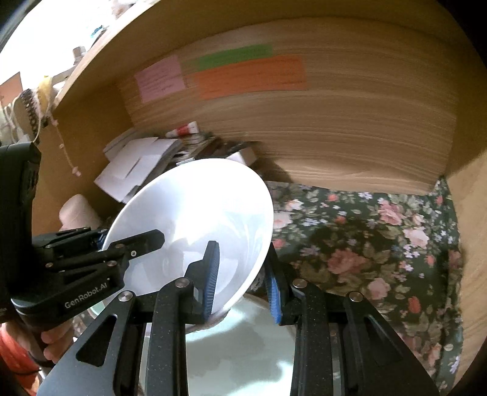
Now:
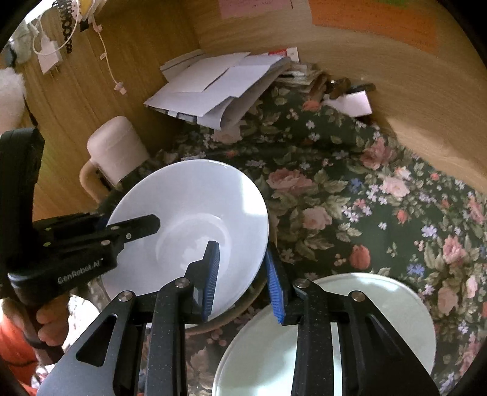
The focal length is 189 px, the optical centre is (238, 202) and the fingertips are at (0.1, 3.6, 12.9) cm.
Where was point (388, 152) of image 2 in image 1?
[271, 192]
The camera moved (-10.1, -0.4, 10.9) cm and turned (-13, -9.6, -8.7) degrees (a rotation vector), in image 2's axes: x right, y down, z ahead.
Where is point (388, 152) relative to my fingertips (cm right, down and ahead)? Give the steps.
Same point in image 1: (271, 192)
Lens distortion: too large to triangulate
Estimated depth: about 21.0 cm
Right of the camera: about 22.7 cm
Down from the camera: about -7.6 cm
From the fingertips = (right, down, depth) - fingertips = (22.7, -7.6, 21.0) - (0.1, 3.6, 12.9) = (22.6, -11.2, 8.1) cm
Between the fingers? no
